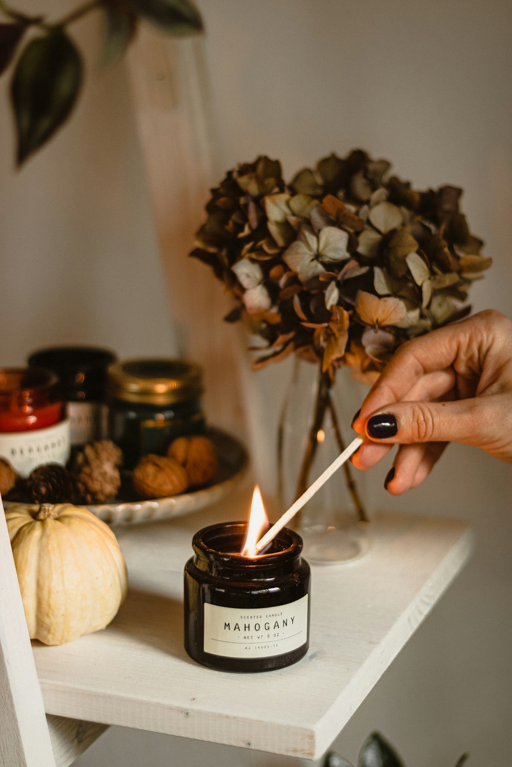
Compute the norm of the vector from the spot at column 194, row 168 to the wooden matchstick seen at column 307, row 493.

roughly 33.3 cm

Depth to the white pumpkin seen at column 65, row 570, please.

roughly 66.4 cm

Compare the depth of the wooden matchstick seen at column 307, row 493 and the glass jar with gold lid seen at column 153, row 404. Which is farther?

the glass jar with gold lid

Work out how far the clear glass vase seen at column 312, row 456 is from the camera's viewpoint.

roughly 82.8 cm

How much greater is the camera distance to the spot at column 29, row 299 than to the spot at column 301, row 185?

roughly 31.2 cm

